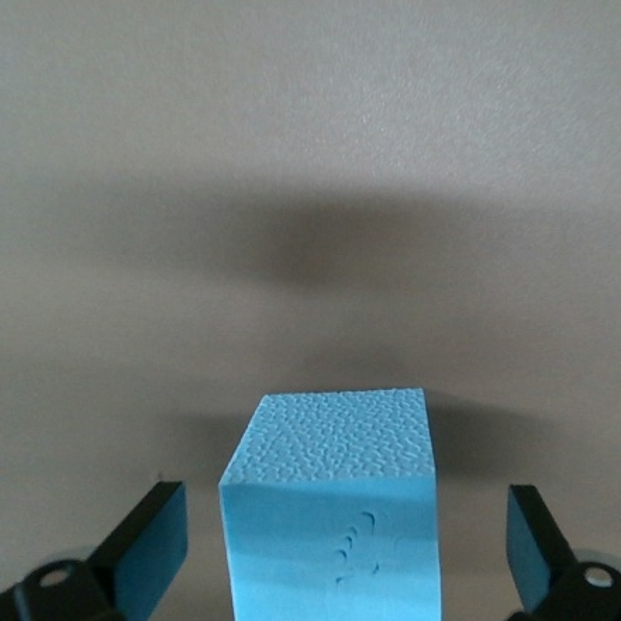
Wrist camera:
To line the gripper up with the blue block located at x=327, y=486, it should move 0.1 inches to the left and 0.6 inches up.
